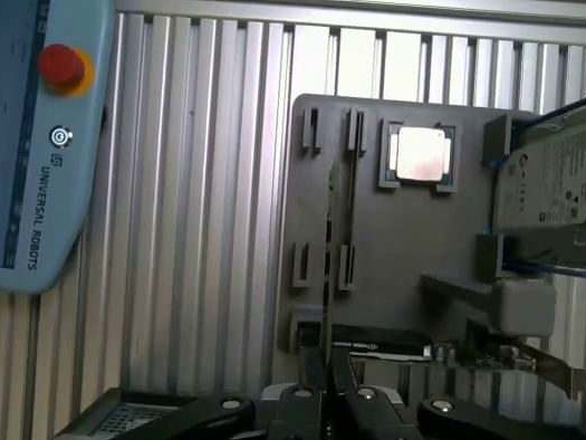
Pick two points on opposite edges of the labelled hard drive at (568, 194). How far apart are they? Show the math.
Physical span ~ 9.9 cm
Edges: (568, 112), (568, 267)
Span in the image = 267 - 112 = 155 px
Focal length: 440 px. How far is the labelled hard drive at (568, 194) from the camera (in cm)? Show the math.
Distance from the camera = focal length * physical span / span in the image = 440 * 9.9 / 155 = 28.1 cm
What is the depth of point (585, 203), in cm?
25.6
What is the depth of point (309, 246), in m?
0.361
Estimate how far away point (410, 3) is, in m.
0.373
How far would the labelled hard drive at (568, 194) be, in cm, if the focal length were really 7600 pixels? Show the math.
Distance from the camera = focal length * physical span / span in the image = 7600 * 9.9 / 155 = 485.4 cm
